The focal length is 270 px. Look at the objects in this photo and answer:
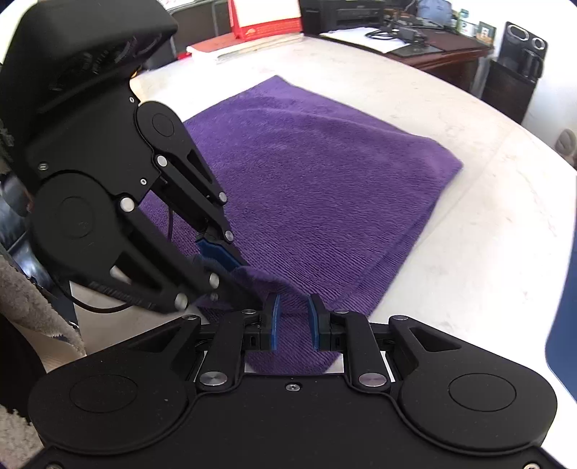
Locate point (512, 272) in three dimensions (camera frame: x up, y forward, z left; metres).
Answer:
(-0.033, 0.196, -0.213)

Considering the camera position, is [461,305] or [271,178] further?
[271,178]

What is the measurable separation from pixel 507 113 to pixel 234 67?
5.001ft

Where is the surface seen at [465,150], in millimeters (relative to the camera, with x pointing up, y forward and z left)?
(118, 297, -233)

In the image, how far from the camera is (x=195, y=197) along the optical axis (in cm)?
14.5

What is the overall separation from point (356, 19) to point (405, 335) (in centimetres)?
105.2

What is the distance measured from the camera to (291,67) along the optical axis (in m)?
0.470

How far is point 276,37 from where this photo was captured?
551 millimetres

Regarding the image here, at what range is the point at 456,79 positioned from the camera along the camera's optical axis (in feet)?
3.610

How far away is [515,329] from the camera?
167 millimetres

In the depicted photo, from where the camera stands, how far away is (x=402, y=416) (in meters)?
0.044

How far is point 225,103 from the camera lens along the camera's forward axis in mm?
377

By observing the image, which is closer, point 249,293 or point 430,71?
point 249,293

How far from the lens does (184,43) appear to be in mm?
562

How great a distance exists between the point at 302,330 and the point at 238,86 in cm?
43.8

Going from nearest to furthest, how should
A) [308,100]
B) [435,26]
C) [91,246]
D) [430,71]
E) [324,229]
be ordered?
[91,246] → [324,229] → [308,100] → [430,71] → [435,26]

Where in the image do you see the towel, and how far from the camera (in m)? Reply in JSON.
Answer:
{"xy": [325, 173], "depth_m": 0.271}

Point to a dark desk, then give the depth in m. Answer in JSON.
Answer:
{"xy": [451, 47], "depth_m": 0.741}

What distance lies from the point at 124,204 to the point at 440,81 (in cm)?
59.5
